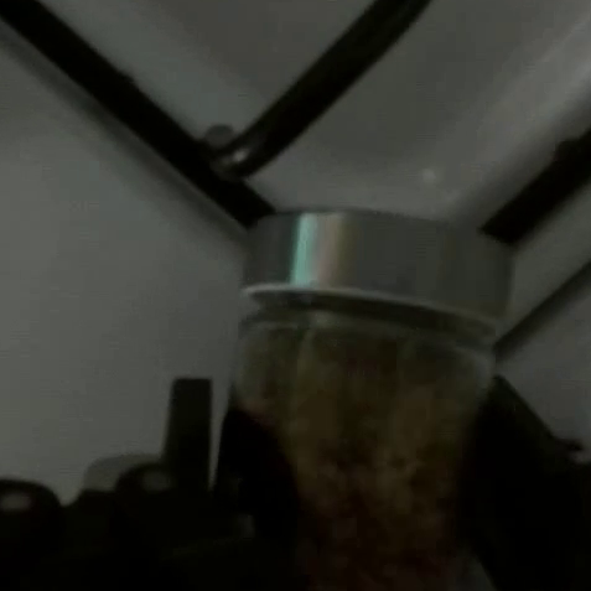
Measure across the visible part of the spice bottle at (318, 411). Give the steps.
Physical span ~ 3.8 cm
Edge pixels: (230, 398), (470, 436)
Span in the image = sqrt((470 - 230)**2 + (436 - 398)**2) = 243 px
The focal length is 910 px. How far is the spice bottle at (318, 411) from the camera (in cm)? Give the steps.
Depth = focal length * physical span / span in the image = 910 * 3.8 / 243 = 14.2 cm
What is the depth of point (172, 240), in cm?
17.8
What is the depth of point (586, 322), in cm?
18.1
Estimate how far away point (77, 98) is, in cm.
16.8
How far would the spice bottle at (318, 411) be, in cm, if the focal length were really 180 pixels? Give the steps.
Depth = focal length * physical span / span in the image = 180 * 3.8 / 243 = 2.8 cm
